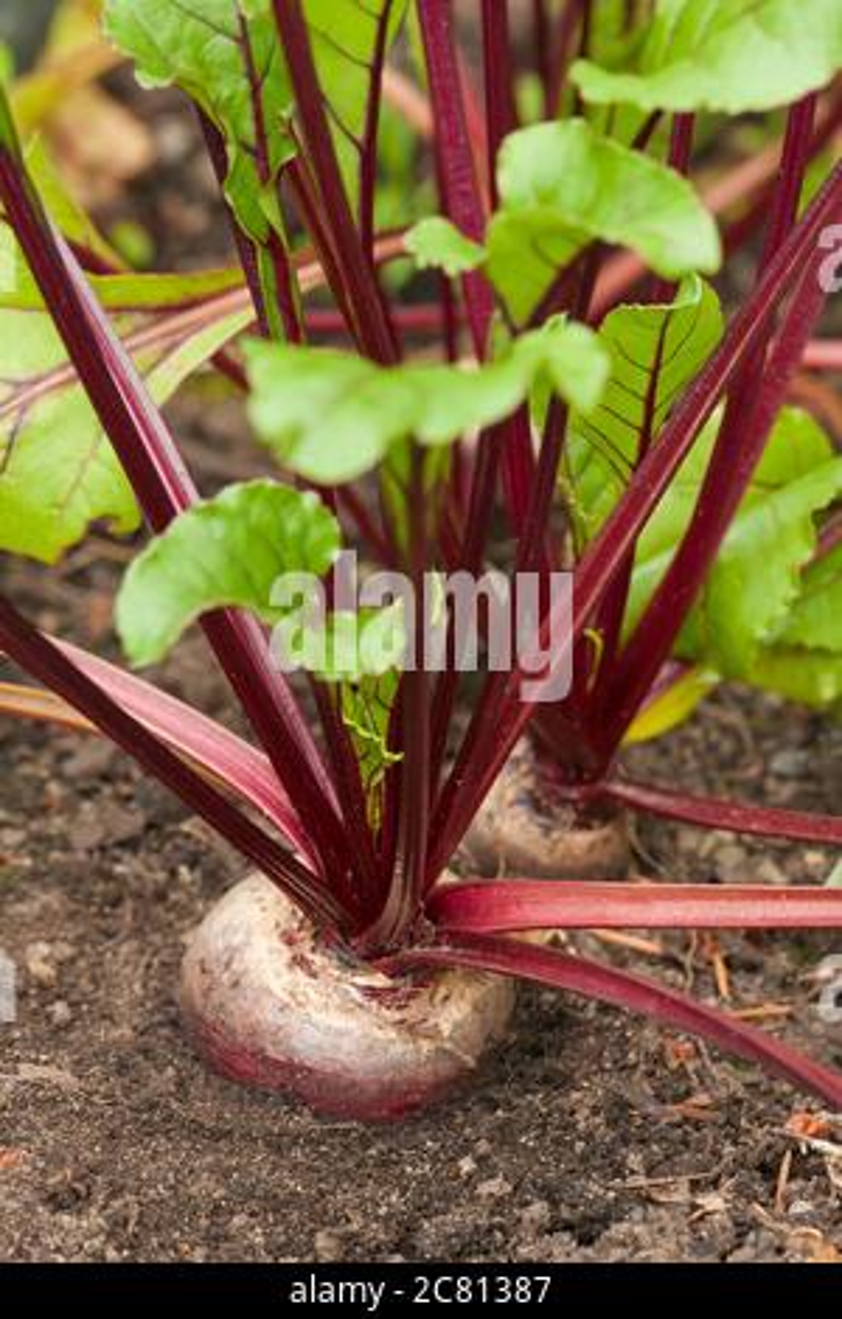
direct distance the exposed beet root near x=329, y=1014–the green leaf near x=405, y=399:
21.1cm
